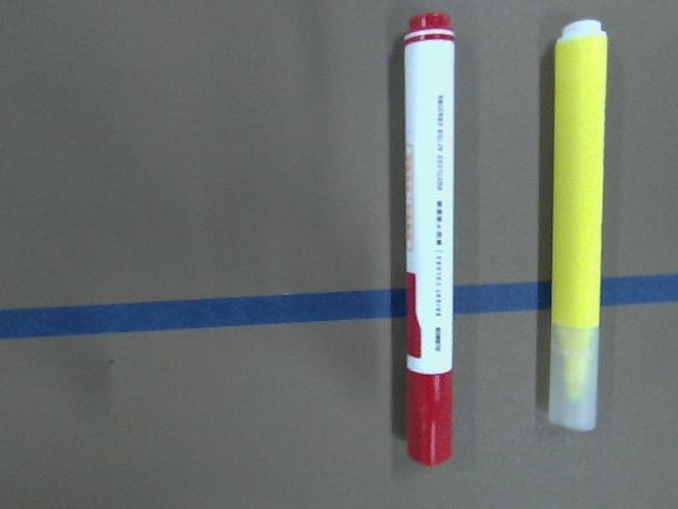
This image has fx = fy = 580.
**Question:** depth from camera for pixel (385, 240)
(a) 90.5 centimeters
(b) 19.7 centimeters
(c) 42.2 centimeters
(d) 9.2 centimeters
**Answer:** (b)

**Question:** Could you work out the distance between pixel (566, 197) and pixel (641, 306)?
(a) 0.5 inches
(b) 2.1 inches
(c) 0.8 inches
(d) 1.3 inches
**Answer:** (b)

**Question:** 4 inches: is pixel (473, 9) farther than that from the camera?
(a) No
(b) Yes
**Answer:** (b)

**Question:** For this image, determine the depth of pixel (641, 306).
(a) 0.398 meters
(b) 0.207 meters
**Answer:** (b)

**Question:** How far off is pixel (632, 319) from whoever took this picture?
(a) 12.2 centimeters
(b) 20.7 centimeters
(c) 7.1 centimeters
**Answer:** (b)

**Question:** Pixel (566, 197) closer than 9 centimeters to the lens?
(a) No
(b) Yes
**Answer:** (a)

